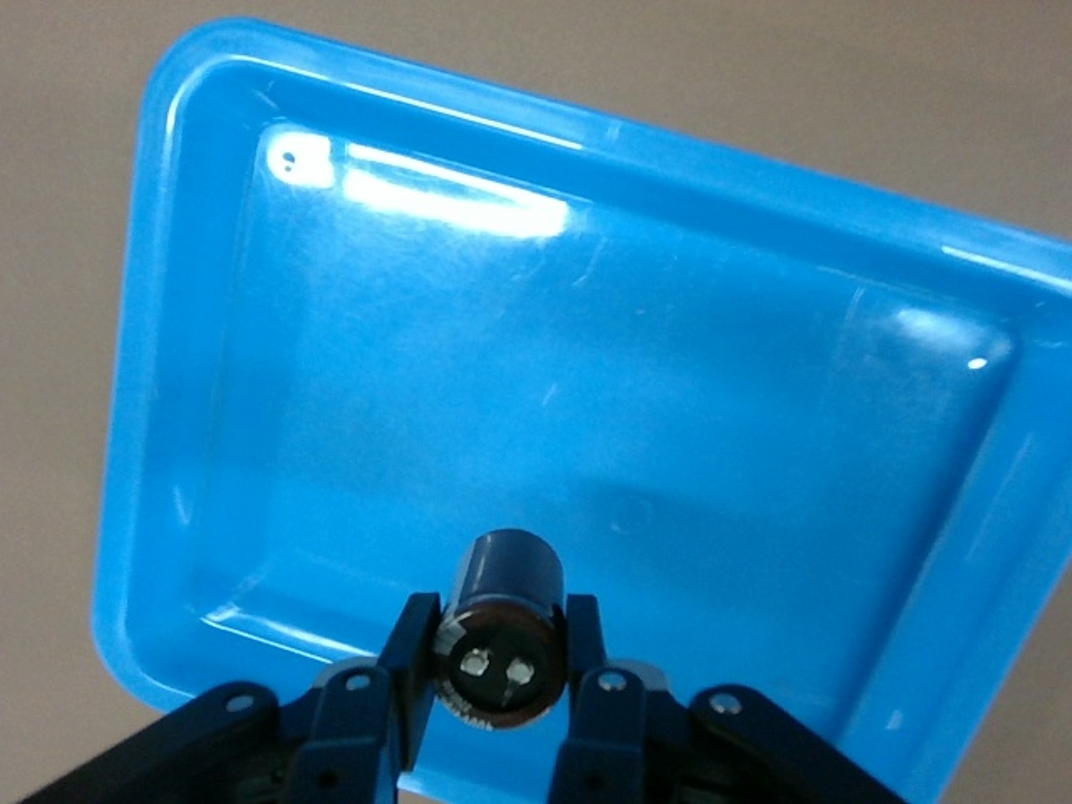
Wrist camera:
> Between the blue tray @ x=438, y=309 and the capacitor @ x=499, y=637, what's the distance? Give it in centimetres.
13.9
> The capacitor: how wide? Give it in centimetres.
2.6
> distance camera the blue tray
Give it in centimetres.
24.1
